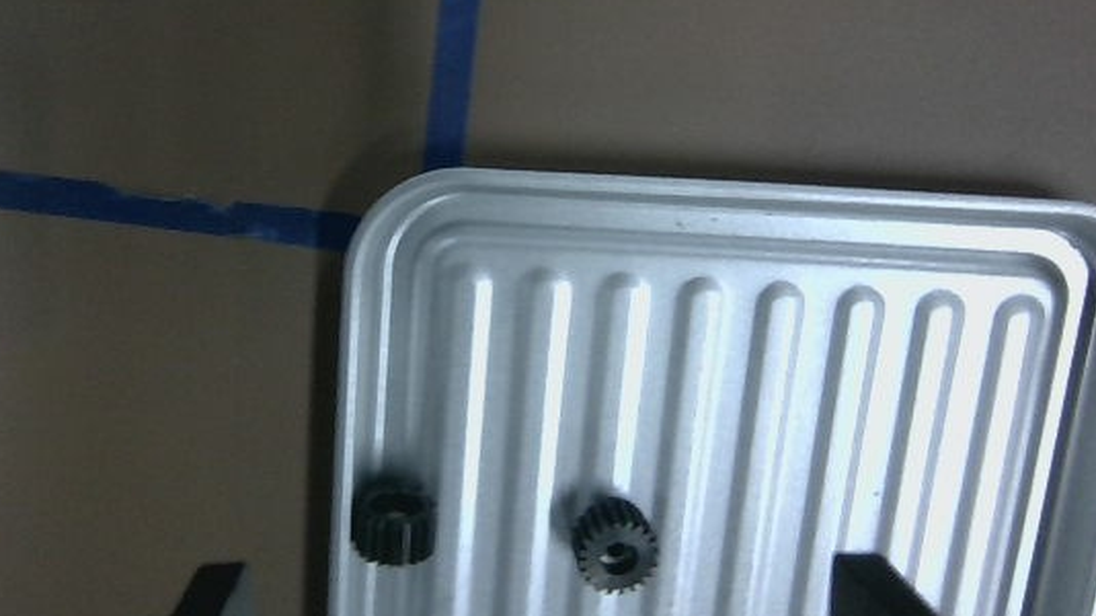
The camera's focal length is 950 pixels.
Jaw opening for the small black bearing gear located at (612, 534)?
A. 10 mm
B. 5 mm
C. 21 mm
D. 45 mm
C.
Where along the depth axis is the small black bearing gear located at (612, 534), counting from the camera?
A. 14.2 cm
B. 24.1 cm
B.
